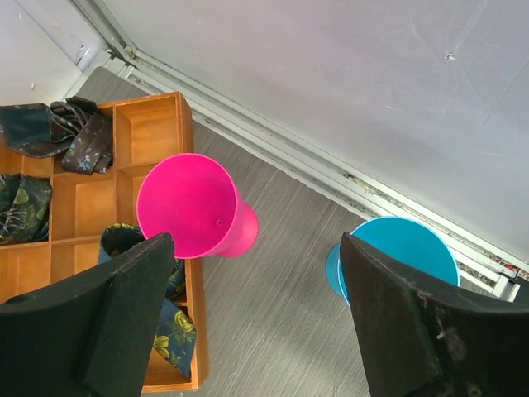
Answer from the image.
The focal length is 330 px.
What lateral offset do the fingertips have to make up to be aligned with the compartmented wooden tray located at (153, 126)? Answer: left 5.7in
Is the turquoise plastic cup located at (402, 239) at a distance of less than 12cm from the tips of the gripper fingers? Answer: no
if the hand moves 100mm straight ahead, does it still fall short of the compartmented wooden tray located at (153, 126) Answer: yes
